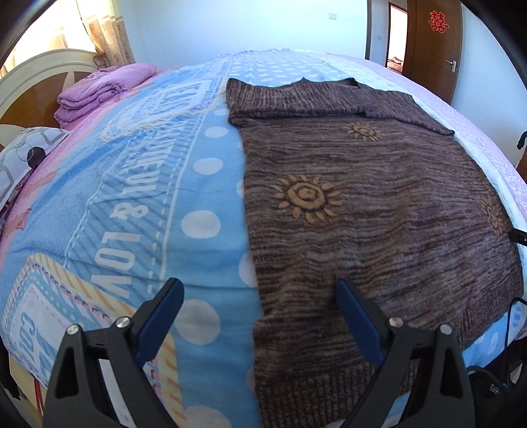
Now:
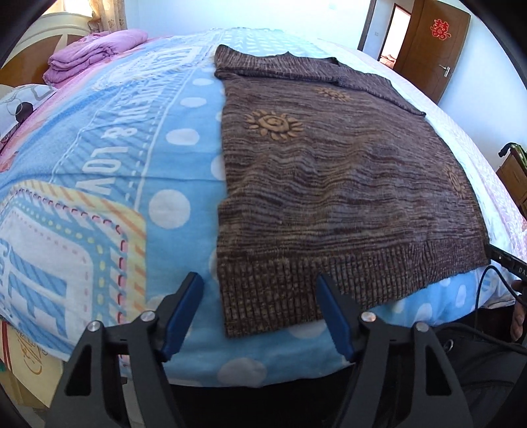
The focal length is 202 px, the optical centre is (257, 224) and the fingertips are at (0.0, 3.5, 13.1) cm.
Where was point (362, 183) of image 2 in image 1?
[408, 266]
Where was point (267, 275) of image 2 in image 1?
[306, 391]
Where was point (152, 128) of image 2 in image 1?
[164, 209]
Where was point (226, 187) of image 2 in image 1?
[260, 299]
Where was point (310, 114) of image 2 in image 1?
[344, 170]
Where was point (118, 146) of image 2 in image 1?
[130, 233]
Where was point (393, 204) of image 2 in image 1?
[438, 282]
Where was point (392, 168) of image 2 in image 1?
[438, 233]
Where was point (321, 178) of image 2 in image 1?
[365, 270]
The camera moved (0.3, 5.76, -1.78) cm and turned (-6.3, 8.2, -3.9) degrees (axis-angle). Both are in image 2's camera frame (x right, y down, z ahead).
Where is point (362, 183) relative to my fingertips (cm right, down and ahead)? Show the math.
In image 1: (408, 266)
Lens distortion: too large to triangulate
Estimated depth ≈ 14.9 cm
Right of the camera ≈ 8.7 cm
Down from the camera ≈ -3.4 cm
From the fingertips = (right, down, depth) - fingertips = (8.7, -3.4, 14.9) - (0.0, 3.5, 13.1) = (8.7, -6.9, 1.8) cm
Between the fingers? no
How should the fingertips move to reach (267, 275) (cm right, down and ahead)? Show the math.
In image 1: (306, 391)
Lens distortion: too large to triangulate
Estimated depth ≈ 11.5 cm
Right of the camera = (x - centre x) * depth / focal length = (267 - 257) * 11.5 / 202 = 0.6 cm
Down from the camera = (y - centre y) * depth / focal length = (275 - 224) * 11.5 / 202 = 2.9 cm
From the fingertips = (right, down, depth) - fingertips = (0.6, 2.9, 11.5) - (0.0, 3.5, 13.1) = (0.6, -0.6, -1.6) cm
Between the fingers? yes
